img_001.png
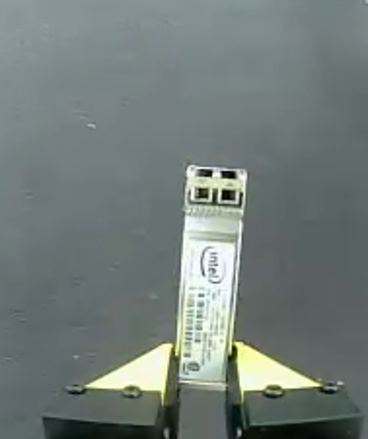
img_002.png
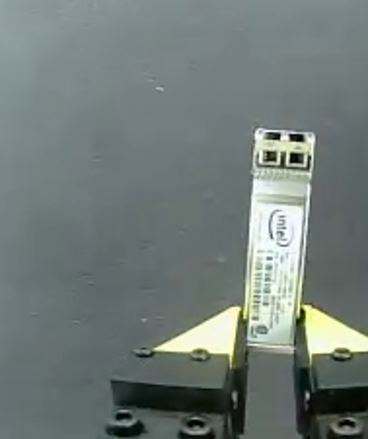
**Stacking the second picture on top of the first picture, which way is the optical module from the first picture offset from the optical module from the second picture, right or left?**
Left

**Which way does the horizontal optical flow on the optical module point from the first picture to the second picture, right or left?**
Right

